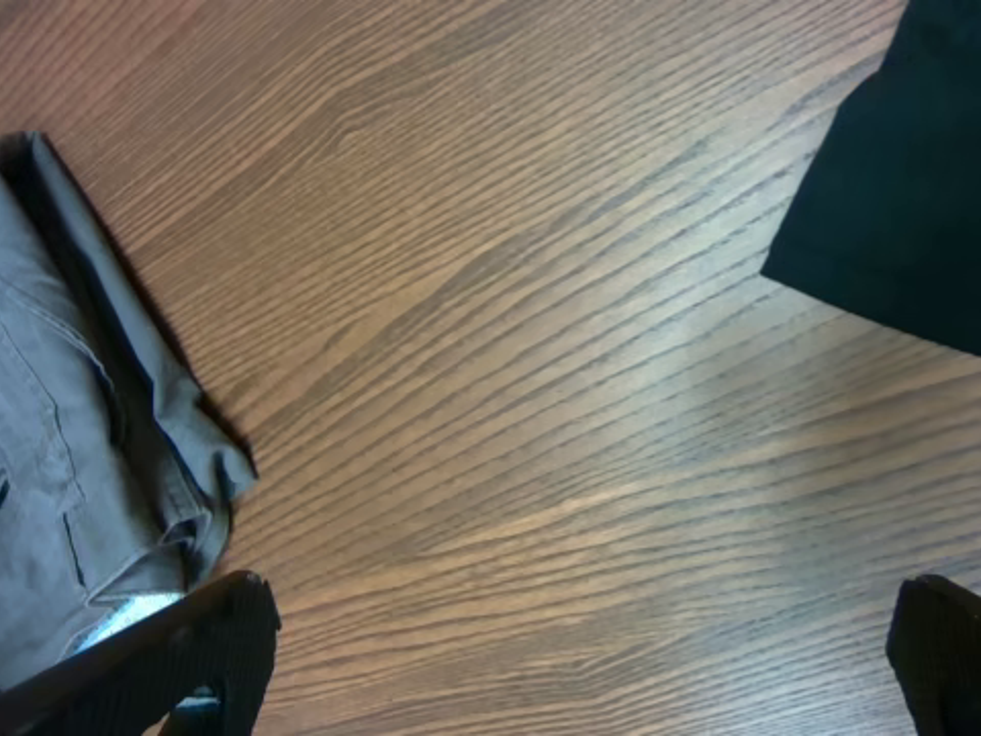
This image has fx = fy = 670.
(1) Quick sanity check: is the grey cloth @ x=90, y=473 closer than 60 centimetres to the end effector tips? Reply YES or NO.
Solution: YES
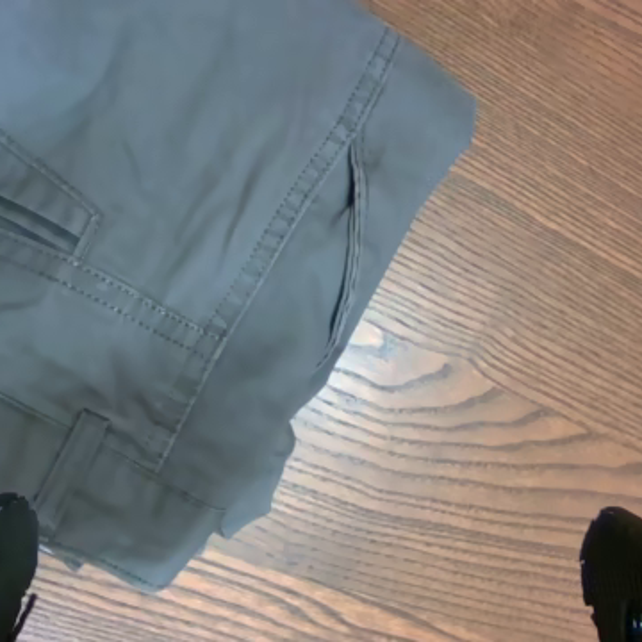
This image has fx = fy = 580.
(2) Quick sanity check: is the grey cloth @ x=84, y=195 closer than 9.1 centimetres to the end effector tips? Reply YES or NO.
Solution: NO
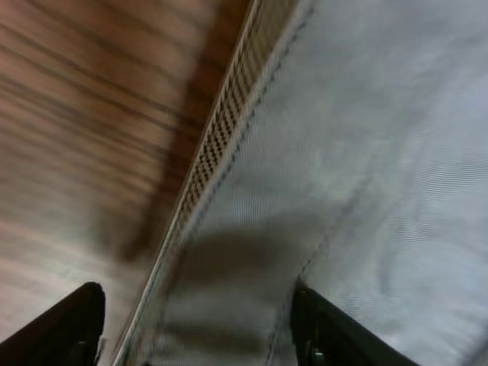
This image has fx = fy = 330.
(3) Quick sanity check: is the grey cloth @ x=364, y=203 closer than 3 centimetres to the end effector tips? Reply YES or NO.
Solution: NO
